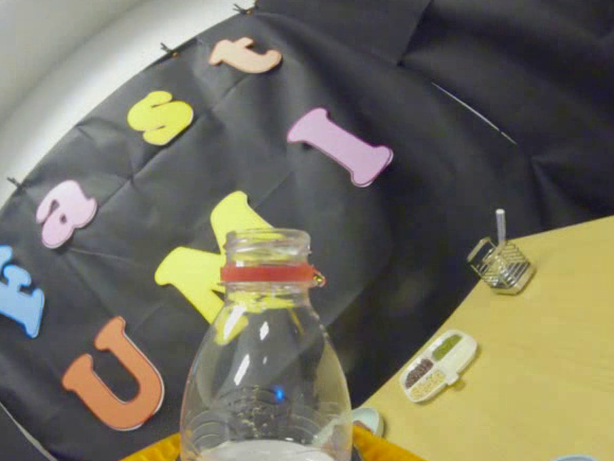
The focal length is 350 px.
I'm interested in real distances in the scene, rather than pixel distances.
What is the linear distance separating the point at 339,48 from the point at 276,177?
0.61m

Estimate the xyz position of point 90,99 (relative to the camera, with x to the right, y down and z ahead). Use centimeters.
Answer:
(-78.5, -63.4, 106.1)

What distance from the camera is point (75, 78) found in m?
1.10

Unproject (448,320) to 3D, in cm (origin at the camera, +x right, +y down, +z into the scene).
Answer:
(34.9, 23.2, 76.8)

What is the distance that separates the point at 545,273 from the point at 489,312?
0.503ft

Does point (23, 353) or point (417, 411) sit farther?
point (23, 353)

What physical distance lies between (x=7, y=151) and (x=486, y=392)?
68.46 inches

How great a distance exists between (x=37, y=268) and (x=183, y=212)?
53.7 centimetres

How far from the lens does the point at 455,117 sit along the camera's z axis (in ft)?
3.12

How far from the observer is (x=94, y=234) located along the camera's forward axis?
34.65 inches

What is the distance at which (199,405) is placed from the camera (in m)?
0.09

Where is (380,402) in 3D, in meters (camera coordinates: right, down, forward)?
(0.167, 0.400, 0.631)

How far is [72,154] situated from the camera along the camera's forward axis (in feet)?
3.18

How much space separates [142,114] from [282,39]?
1.880 feet

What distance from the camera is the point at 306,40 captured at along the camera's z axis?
106.3 cm

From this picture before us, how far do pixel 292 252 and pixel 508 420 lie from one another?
0.42 metres

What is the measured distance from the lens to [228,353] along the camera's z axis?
0.09 meters

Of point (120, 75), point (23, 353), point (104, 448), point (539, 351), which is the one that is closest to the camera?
point (539, 351)

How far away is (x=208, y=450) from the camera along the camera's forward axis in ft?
0.26

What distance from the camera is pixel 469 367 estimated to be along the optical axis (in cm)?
50.6

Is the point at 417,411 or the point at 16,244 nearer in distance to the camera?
the point at 417,411

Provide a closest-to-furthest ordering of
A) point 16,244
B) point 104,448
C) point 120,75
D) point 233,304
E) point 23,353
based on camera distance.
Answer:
point 233,304
point 104,448
point 23,353
point 16,244
point 120,75

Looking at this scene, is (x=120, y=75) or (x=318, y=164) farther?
(x=120, y=75)
